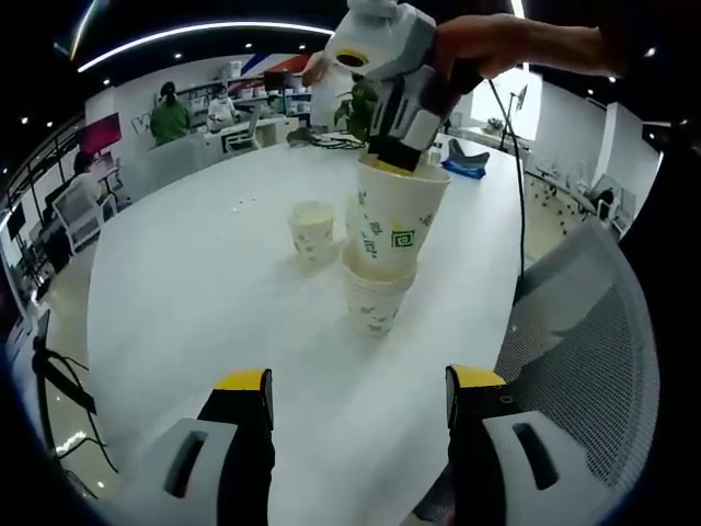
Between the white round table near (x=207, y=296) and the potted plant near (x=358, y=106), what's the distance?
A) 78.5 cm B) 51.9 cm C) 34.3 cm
A)
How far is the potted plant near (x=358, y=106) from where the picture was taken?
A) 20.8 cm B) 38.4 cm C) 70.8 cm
C)
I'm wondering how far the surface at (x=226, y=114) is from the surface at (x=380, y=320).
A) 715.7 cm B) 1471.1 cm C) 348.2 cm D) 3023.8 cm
C)
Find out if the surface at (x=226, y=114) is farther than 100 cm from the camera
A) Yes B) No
A)
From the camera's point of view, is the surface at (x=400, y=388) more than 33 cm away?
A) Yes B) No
B)
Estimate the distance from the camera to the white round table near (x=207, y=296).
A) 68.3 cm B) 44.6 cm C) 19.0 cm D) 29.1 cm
D)
